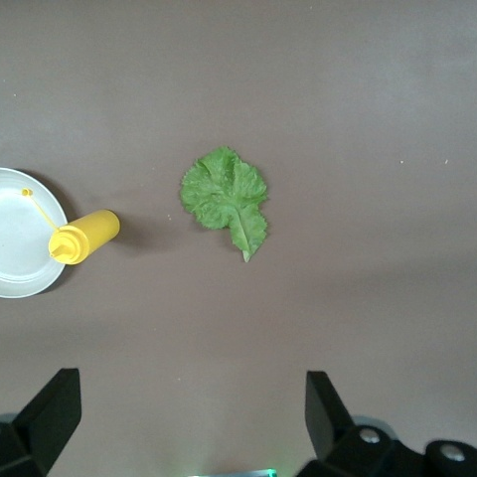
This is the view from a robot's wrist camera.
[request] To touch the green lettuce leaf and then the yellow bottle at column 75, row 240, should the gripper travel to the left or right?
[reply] Left.
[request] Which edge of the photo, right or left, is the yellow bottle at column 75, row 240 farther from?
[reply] Right.
